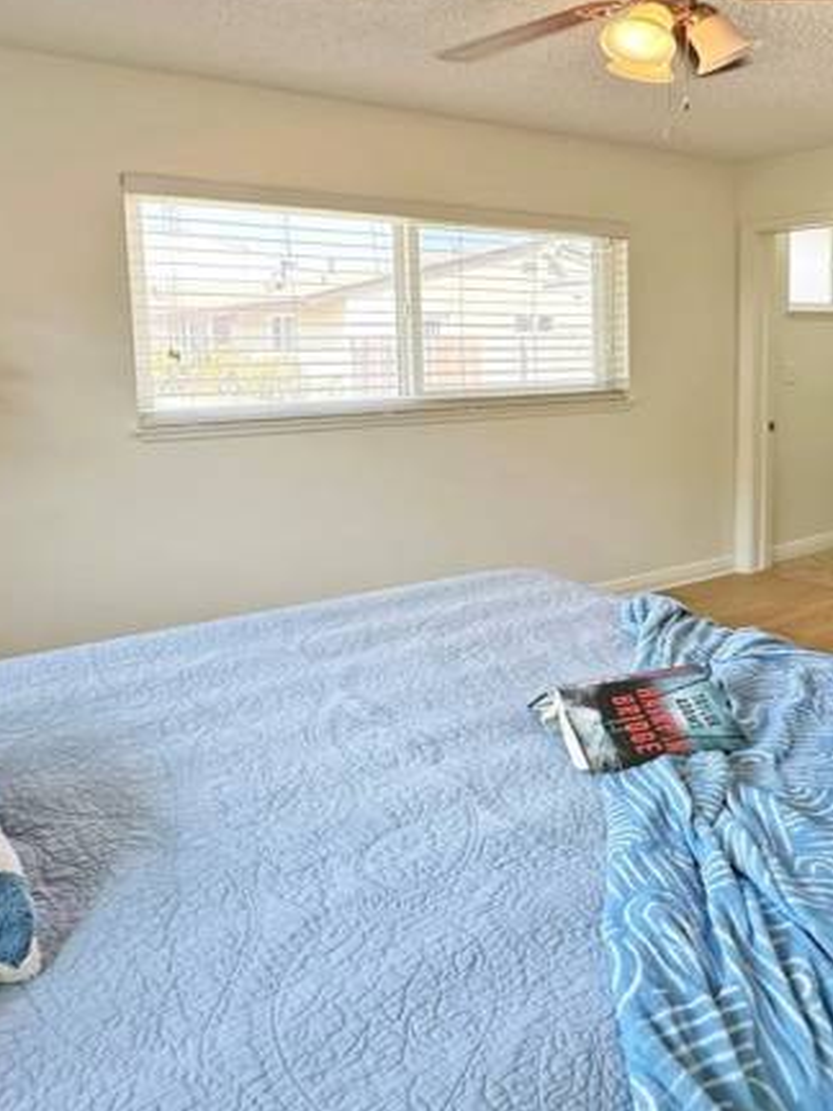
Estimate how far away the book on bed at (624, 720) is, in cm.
172.6
